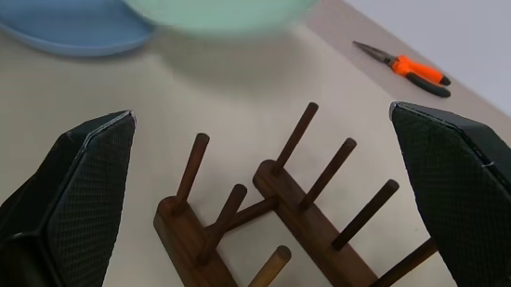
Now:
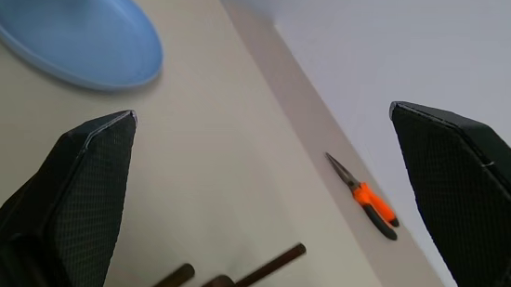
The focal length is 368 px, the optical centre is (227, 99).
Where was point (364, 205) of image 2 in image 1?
[407, 75]
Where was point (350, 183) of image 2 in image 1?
[386, 60]
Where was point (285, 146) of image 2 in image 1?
[308, 47]
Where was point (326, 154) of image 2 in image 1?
[354, 42]
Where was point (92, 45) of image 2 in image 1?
[96, 20]
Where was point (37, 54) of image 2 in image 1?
[50, 40]
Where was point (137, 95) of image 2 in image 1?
[149, 47]
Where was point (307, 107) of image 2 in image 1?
[325, 8]
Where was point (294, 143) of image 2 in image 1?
[317, 42]
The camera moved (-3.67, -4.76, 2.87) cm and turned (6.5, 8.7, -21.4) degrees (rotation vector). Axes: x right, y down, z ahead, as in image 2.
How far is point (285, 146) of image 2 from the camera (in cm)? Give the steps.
In image 1: (308, 47)
Lens distortion: small
Corrected for the turn = (308, 47) rotated by (-6.5, -8.7, 21.4) degrees = (257, 111)
Parallax in y = 111 − 146 = -35 px
Pixels from centre = 111 − 99 = 12 px
Depth = (focal length × move down − pixels from centre × move ahead) ÷ parallax = (368 × (-4.76) − 12 × 2.87) ÷ (-35) = (-1751.68 − 34.44) ÷ (-35) = -1786.12 ÷ (-35) = 51.0 cm
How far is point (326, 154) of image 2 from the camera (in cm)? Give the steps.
In image 1: (354, 42)
Lens distortion: small
Corrected for the turn = (354, 42) rotated by (-6.5, -8.7, 21.4) degrees = (299, 123)
Parallax in y = 123 − 154 = -31 px
Pixels from centre = 123 − 99 = 24 px
Depth = (focal length × move down − pixels from centre × move ahead) ÷ parallax = (368 × (-4.76) − 24 × 2.87) ÷ (-31) = (-1751.68 − 68.88) ÷ (-31) = -1820.56 ÷ (-31) = 58.7 cm
